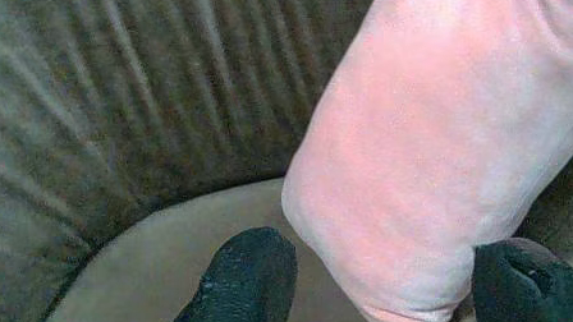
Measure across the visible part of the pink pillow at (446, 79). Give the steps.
Real size ≈ 21.4 cm
Edge pixels: (362, 26), (568, 158)
Size in the image = √((568 − 362)² + (158 − 26)²) = 245 px
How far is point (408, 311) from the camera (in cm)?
47.6
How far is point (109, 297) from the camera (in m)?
0.599
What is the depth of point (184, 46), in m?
0.592
